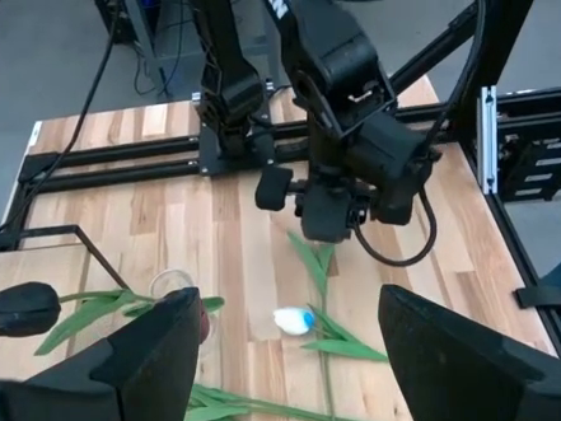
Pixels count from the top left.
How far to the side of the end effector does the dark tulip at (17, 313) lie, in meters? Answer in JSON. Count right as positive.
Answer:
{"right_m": -0.154}
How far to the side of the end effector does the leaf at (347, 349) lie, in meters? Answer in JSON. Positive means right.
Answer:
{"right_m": 0.102}
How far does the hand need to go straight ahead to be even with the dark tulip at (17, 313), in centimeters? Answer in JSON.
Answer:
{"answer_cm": 11.8}
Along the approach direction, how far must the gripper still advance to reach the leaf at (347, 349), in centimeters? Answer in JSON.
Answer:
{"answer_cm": 33.0}
